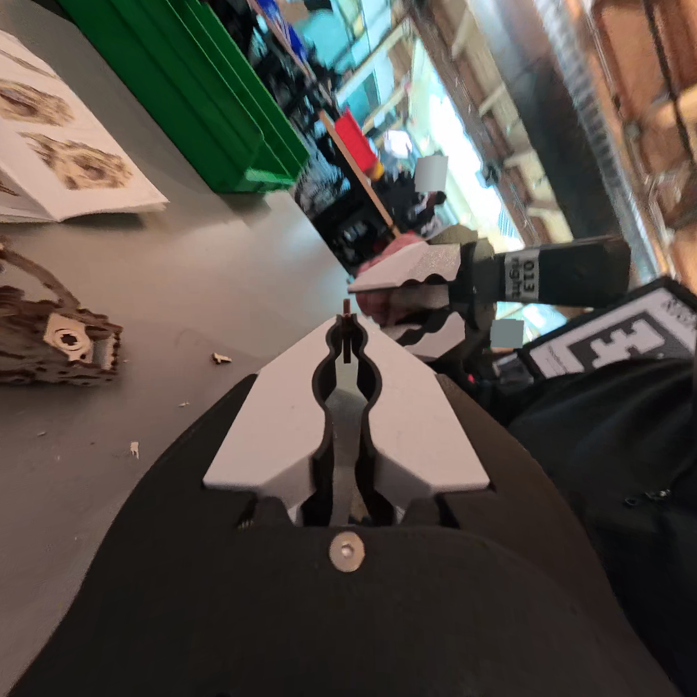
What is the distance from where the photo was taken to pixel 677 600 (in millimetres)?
174

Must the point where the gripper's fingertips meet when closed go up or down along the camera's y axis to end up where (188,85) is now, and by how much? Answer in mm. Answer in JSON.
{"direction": "up", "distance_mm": 279}

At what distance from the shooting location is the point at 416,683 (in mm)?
37

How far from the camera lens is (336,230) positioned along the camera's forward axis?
8.153ft

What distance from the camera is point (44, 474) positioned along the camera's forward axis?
136 mm

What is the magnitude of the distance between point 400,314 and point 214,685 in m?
0.232

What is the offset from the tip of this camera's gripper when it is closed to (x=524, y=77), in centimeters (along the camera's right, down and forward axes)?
(189.8, -290.3, 299.7)

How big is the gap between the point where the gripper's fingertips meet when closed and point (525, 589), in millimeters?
122

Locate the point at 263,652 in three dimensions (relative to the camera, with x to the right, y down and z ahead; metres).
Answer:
(-0.011, 0.041, 0.039)

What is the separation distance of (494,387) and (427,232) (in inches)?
71.12

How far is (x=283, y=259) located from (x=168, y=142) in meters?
0.192

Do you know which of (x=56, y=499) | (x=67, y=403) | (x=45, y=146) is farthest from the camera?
(x=45, y=146)

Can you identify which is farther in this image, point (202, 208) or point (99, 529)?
point (202, 208)

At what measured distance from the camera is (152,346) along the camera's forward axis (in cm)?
21.0

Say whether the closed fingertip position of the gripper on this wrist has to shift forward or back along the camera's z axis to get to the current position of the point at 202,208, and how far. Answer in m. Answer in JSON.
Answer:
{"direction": "forward", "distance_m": 0.196}

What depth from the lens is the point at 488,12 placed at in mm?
2998

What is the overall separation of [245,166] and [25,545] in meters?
0.385

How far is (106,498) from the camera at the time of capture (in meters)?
0.149

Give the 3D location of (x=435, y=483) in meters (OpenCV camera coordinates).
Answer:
(0.019, 0.029, 0.063)

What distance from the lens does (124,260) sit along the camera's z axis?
0.228 metres

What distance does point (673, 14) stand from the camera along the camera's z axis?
247.7 centimetres

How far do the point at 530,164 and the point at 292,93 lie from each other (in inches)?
155.21

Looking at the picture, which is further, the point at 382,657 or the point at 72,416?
the point at 72,416

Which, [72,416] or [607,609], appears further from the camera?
[72,416]

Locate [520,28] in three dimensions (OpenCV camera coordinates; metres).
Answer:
(1.754, -3.261, 2.984)

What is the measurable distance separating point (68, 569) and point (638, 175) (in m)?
4.588

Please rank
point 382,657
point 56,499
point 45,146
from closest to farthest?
1. point 382,657
2. point 56,499
3. point 45,146
